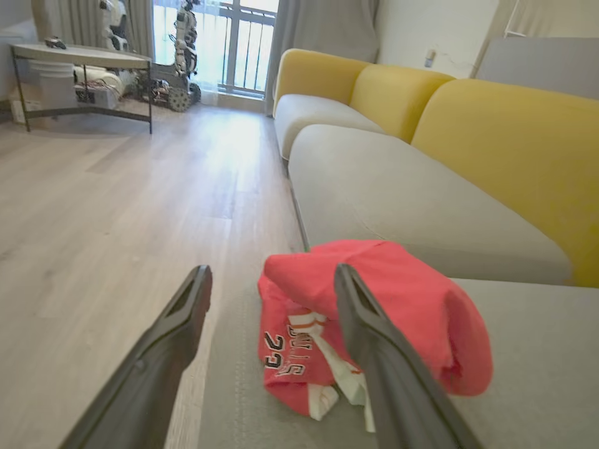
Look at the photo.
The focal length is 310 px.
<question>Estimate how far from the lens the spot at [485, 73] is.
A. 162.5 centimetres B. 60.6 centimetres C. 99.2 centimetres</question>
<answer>A</answer>
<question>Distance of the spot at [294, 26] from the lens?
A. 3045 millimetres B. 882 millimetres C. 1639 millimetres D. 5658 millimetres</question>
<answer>A</answer>
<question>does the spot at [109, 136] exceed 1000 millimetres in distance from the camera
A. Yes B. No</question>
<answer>A</answer>
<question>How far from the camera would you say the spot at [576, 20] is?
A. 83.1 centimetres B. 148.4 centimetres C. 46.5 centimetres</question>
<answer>B</answer>
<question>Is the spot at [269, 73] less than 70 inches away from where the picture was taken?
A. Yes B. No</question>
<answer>B</answer>
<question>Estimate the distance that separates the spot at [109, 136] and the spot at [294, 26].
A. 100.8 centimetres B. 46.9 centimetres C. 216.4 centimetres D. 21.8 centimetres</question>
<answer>C</answer>
